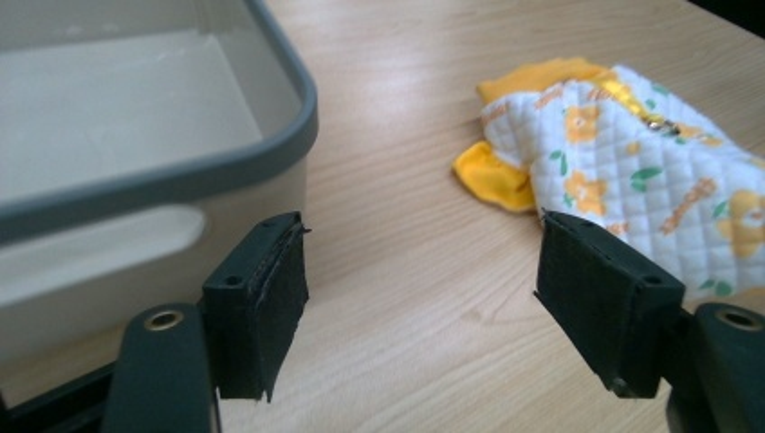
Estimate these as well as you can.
Pushing it away from the image centre, which direction does the yellow cuff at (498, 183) go: right or left?
(A) right
(B) left
A
Were the photo reflected across its vertical midline, where would the yellow cuff end up, left or right?
(A) right
(B) left
B
